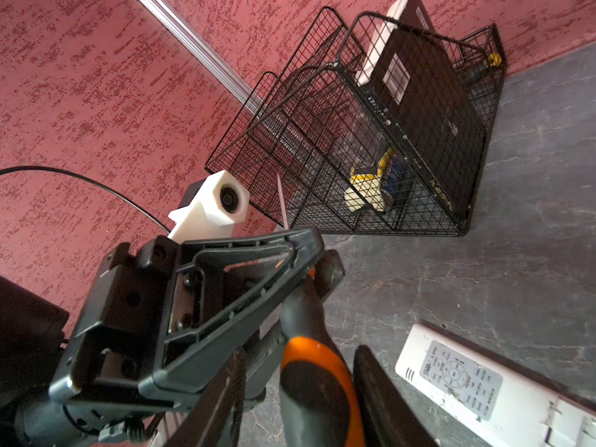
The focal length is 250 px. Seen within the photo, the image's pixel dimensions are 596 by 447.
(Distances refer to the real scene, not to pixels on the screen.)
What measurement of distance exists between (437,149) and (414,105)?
0.183 ft

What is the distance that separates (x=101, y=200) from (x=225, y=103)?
0.389 metres

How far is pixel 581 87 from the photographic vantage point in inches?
11.73

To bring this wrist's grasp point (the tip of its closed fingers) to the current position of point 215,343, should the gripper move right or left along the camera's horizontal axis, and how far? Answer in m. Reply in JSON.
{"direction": "left", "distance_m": 0.031}

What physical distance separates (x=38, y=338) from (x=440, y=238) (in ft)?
1.247

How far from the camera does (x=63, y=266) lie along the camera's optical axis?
0.511 meters

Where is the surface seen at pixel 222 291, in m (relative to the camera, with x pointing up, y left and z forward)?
(-0.034, 0.040, 0.133)

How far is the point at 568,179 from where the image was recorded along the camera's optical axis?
0.261 m

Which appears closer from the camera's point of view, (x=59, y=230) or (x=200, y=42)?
(x=59, y=230)

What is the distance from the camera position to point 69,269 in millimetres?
516

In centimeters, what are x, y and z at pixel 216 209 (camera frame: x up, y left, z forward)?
(1.0, 5.8, 18.0)

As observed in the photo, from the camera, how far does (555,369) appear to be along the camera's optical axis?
20.1 cm

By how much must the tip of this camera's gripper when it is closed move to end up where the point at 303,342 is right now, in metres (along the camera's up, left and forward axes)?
(0.008, -0.004, -0.003)

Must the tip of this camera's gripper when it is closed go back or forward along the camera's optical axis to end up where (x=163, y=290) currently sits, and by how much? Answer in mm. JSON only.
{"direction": "forward", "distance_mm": 29}

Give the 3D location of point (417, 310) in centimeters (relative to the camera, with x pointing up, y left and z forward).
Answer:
(-9.6, -14.2, 30.3)

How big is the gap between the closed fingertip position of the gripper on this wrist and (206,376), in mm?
38

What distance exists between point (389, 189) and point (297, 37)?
37.6 cm

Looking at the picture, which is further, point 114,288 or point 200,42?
point 200,42

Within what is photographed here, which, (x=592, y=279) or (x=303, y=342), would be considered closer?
(x=303, y=342)

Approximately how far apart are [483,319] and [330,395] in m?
0.250

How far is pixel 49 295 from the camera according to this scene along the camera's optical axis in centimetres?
49.8

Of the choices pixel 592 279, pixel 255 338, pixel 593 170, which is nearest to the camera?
pixel 255 338

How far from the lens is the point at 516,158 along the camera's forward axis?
311 millimetres

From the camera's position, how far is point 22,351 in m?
0.128

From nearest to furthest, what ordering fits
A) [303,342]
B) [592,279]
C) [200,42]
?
[303,342], [592,279], [200,42]

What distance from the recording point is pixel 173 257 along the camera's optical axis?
133mm

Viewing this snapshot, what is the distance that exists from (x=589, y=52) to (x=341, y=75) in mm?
362
